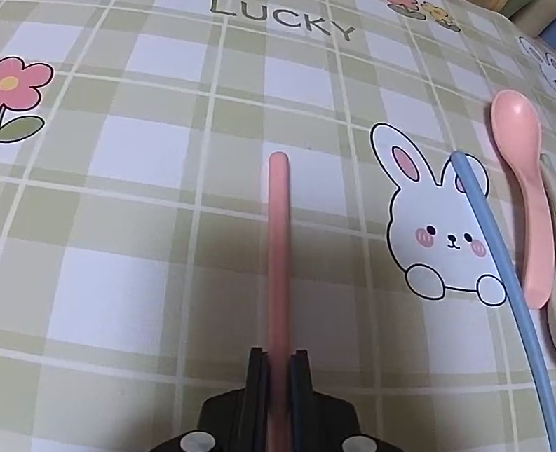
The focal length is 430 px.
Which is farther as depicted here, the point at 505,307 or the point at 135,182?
the point at 505,307

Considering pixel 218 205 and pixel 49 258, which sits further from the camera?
pixel 218 205

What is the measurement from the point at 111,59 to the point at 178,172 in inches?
2.92

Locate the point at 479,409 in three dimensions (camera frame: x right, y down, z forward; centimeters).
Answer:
(7.9, 7.0, 14.4)

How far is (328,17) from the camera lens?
0.258 m

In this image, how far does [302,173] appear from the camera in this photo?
0.177 meters

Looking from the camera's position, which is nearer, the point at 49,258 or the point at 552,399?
the point at 49,258

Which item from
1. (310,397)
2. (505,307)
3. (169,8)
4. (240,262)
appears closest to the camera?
(310,397)

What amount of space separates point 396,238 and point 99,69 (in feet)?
0.496

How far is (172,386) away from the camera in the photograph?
11.9cm

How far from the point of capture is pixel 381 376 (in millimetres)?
140

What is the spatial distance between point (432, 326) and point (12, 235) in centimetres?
15.7

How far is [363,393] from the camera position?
0.135m

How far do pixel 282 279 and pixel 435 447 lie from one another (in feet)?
0.270

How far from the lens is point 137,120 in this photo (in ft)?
0.546

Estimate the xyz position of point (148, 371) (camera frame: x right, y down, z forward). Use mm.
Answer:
(-38, 43, 119)

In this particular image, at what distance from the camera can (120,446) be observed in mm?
104

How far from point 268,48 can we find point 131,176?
11.3 centimetres

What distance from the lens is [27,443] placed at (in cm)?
9.5

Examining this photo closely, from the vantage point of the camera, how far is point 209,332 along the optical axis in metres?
0.131

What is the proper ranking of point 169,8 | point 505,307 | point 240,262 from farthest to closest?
point 169,8 → point 505,307 → point 240,262

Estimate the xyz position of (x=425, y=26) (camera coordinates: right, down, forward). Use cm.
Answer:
(11.6, -16.0, 30.3)

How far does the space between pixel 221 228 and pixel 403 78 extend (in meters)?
0.161
